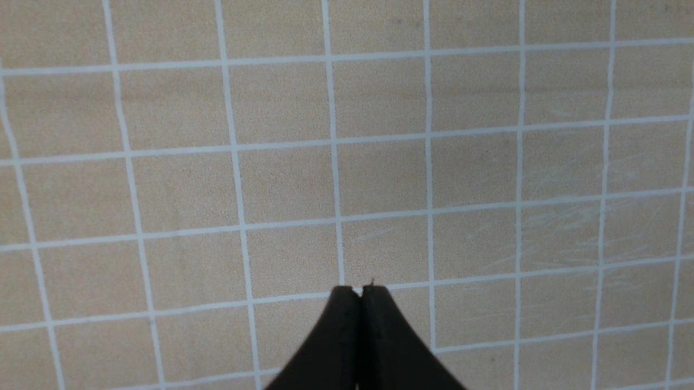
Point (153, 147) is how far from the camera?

~0.223 m

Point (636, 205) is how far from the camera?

~0.263 m

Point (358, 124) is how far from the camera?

~0.233 m

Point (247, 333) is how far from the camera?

~0.247 m

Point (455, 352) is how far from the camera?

~0.266 m

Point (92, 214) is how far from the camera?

~0.225 m

